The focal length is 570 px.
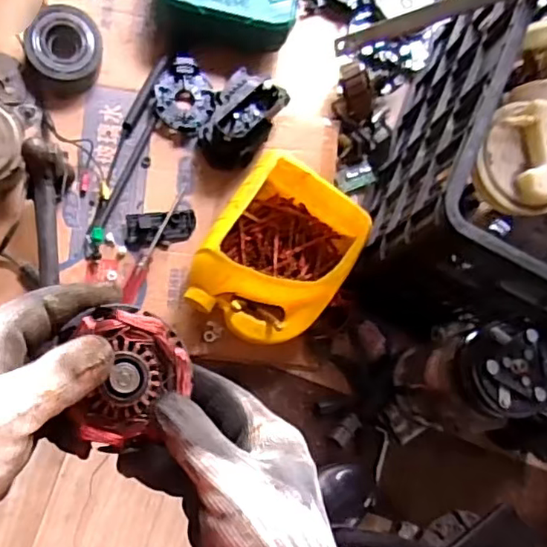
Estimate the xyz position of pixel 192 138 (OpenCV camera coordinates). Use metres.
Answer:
(-0.123, -0.182, 0.874)

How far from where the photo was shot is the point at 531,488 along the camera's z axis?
0.917 metres

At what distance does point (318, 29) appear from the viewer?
0.995 metres

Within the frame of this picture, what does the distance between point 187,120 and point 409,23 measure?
29.3 cm

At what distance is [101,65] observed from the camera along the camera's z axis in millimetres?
877

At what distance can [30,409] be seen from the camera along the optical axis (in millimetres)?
239

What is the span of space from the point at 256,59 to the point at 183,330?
42.2 cm

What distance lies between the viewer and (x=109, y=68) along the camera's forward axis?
0.884m

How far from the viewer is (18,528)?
2.143ft

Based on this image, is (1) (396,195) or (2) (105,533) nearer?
(2) (105,533)

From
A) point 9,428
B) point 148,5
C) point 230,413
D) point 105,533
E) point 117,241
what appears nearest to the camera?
point 9,428

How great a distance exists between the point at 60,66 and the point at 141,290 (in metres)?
0.319

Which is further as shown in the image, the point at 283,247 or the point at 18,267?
the point at 283,247

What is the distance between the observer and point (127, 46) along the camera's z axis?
89.9 cm

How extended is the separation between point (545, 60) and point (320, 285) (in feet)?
1.553

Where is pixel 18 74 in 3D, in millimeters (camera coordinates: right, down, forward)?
(-359, -269, 823)

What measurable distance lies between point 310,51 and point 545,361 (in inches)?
22.31

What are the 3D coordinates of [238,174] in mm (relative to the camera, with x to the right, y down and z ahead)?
(-57, -130, 868)

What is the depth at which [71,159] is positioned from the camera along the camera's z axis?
815mm

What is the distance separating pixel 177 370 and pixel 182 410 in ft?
0.087

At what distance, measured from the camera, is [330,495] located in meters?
0.757

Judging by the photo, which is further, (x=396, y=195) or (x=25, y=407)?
(x=396, y=195)

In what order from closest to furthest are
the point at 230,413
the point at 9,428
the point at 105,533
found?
the point at 9,428, the point at 230,413, the point at 105,533
